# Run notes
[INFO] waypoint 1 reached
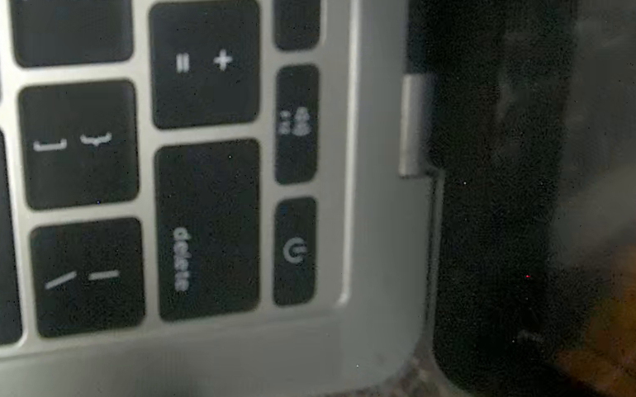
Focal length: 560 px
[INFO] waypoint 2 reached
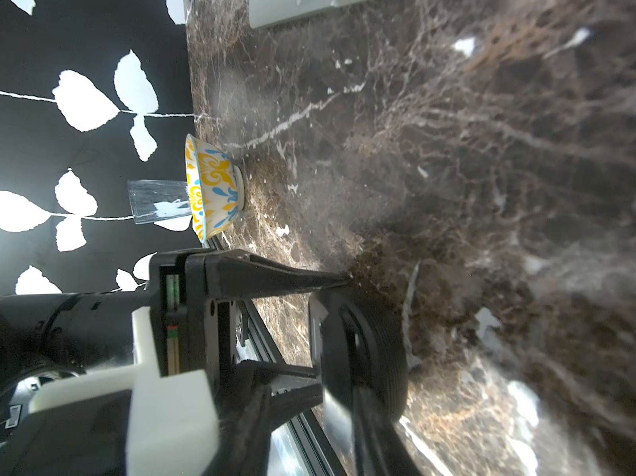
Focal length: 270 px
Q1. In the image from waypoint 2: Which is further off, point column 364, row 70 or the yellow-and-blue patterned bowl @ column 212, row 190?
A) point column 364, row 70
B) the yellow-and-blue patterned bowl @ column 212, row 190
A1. B

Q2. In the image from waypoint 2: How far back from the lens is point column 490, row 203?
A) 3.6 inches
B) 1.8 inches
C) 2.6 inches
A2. A

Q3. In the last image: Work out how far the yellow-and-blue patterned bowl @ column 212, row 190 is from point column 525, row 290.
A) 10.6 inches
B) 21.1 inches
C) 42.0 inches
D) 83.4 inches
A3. A

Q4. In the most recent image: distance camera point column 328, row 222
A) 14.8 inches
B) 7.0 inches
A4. B

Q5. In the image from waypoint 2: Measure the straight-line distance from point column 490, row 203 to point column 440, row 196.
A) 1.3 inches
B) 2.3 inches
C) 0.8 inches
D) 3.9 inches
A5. C

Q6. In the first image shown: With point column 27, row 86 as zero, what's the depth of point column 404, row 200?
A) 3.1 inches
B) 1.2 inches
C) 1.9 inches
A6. B

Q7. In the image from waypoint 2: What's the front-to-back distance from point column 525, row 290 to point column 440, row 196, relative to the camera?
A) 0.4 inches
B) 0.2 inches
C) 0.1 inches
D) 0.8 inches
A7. D

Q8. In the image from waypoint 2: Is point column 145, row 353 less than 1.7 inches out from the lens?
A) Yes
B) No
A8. B

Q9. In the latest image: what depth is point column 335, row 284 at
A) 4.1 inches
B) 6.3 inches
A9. B

